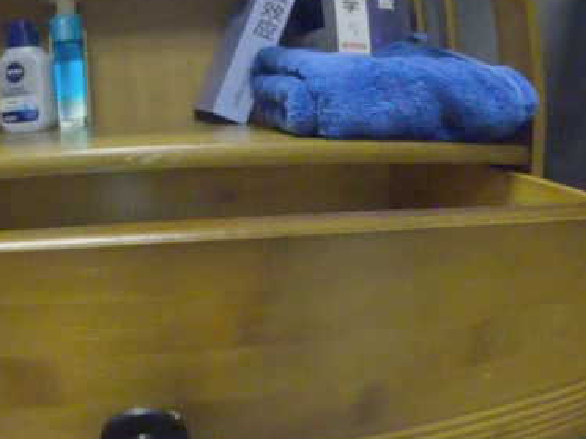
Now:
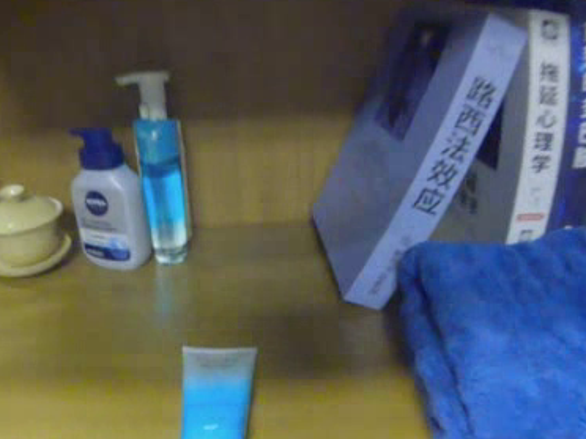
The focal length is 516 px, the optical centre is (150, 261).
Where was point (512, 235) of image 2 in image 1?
[342, 59]
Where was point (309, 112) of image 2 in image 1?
[186, 30]
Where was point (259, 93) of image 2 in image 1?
[147, 17]
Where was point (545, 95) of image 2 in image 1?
out of view
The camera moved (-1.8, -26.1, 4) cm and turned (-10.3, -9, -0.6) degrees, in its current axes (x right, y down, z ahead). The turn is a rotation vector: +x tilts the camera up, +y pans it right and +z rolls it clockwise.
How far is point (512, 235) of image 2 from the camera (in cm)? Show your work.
Match in image 1: (342, 59)
Lens distortion: too large to triangulate
Estimated depth ~ 30.5 cm
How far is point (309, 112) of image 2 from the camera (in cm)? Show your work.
Match in image 1: (186, 30)
Lens distortion: too large to triangulate
Estimated depth ~ 45.7 cm
